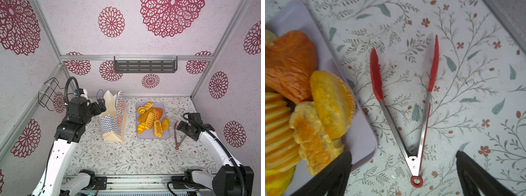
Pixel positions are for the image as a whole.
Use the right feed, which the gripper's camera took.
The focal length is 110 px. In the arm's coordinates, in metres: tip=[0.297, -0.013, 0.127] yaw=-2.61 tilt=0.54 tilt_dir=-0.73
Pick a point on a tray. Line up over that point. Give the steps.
Tray: pixel (360, 141)
Where the gripper would land: (413, 125)
Gap right in the image ~ -0.111 m
Gap up in the image ~ -0.033 m
Image right, in the arm's axes = (cos(yaw), sin(yaw)) = (cos(-2.61), sin(-2.61)) = (-0.862, -0.507)
Image up, in the arm's axes = (-sin(yaw), cos(yaw)) = (0.507, -0.862)
Move = gap right * image right + gap up * image up = -0.111 * (-0.862, -0.507) + (-0.033) * (0.507, -0.862) = (0.079, 0.085) m
Target = tip + move = (0.297, -0.013) + (0.079, 0.085) = (0.376, 0.072) m
Distance to move = sqrt(0.079**2 + 0.085**2) = 0.116 m
Lined up already (within 0.02 m)? 0.116 >= 0.02, so no
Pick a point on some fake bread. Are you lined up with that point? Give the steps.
Fake bread: pixel (294, 89)
Where the gripper would land: (413, 125)
Gap right in the image ~ -0.224 m
Gap up in the image ~ 0.065 m
Image right, in the arm's axes = (cos(yaw), sin(yaw)) = (cos(-2.61), sin(-2.61)) = (-0.862, -0.507)
Image up, in the arm's axes = (-sin(yaw), cos(yaw)) = (0.507, -0.862)
Move = gap right * image right + gap up * image up = -0.224 * (-0.862, -0.507) + 0.065 * (0.507, -0.862) = (0.226, 0.058) m
Target = tip + move = (0.297, -0.013) + (0.226, 0.058) = (0.523, 0.045) m
Distance to move = sqrt(0.226**2 + 0.058**2) = 0.233 m
Lined up (within 0.02 m)? 0.233 >= 0.02, so no
